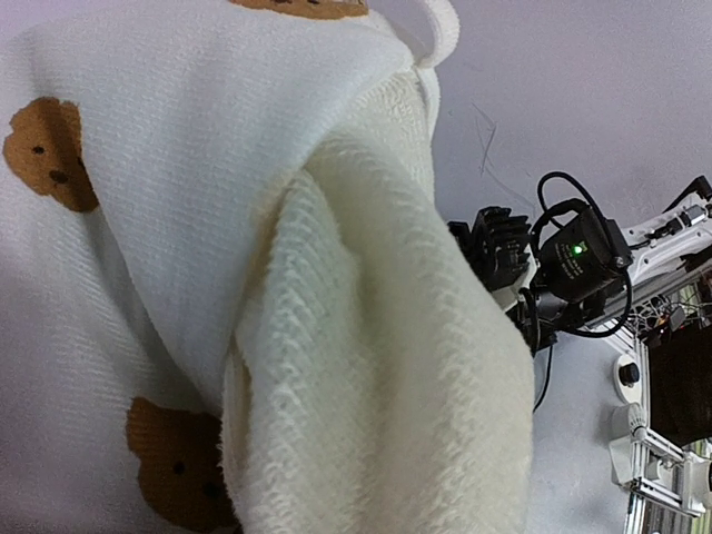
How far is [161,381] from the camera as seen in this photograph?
63 millimetres

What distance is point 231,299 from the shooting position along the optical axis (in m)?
0.06

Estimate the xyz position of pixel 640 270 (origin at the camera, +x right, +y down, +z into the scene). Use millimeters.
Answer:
(301, 10, 307)

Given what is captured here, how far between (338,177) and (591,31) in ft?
1.66

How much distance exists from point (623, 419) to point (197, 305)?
2.721 feet

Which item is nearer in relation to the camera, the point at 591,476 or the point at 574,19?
the point at 574,19

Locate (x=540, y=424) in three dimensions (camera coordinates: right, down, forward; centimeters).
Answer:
(32.0, 27.0, 52.9)

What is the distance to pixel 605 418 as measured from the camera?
1.943 feet

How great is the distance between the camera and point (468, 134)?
0.53 m

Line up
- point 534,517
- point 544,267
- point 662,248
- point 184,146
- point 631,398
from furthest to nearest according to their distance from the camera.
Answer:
1. point 631,398
2. point 534,517
3. point 662,248
4. point 544,267
5. point 184,146

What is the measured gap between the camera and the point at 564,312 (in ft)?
0.98

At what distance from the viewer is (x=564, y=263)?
24.4 centimetres

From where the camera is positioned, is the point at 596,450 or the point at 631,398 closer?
the point at 596,450

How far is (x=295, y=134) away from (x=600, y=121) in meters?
0.56

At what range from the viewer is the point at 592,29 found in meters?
0.35

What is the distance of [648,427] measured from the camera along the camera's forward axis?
59.6 cm

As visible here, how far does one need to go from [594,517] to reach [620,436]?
0.17 m
